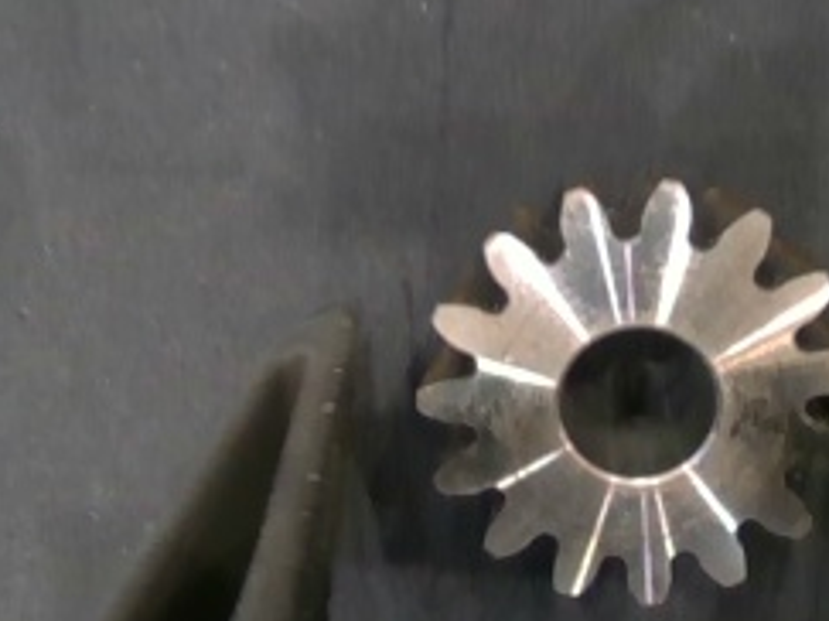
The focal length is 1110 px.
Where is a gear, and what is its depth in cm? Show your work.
Pixel: (646, 380)
Endpoints: (564, 591), (692, 217)
Size in pixels = √((692 - 564)² + (591 - 217)²) = 395 px
Real size ≈ 4.1 cm
Depth = focal length · real size / size in pixels = 1110 · 4.1 / 395 = 11.5 cm
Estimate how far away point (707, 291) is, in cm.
10.8
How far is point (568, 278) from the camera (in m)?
0.110
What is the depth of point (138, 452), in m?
0.137
